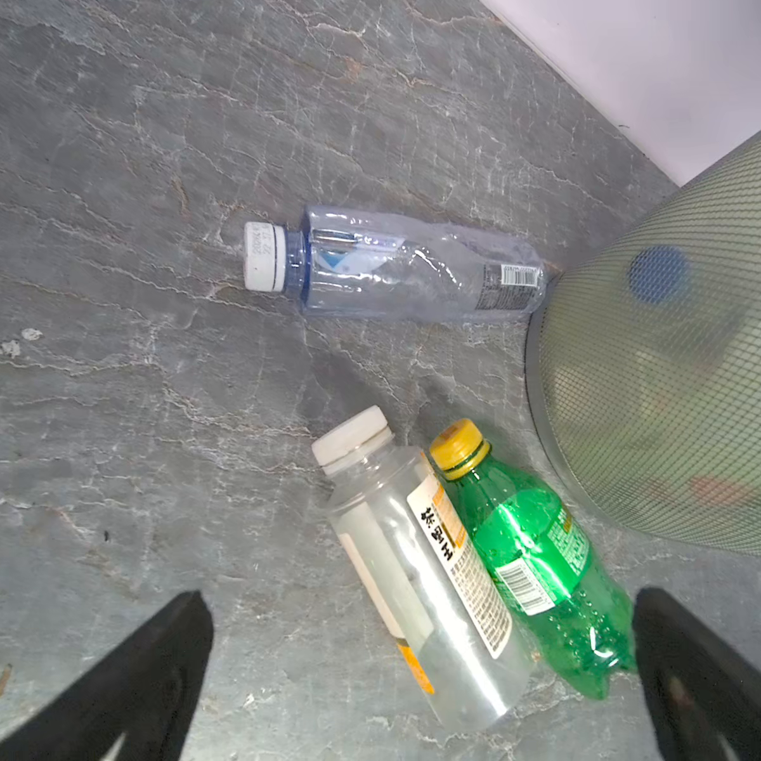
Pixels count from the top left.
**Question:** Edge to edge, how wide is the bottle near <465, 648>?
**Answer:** 53 millimetres

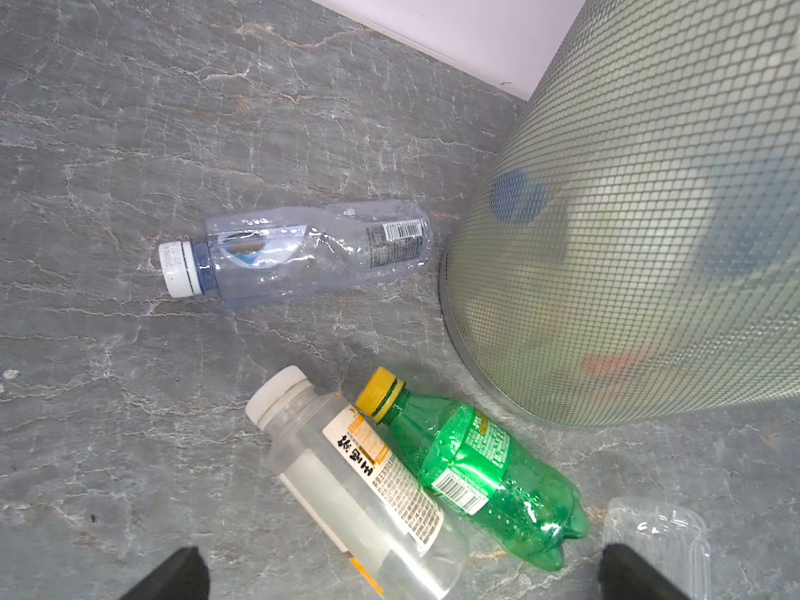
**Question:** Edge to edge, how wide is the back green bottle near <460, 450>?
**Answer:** 55 millimetres

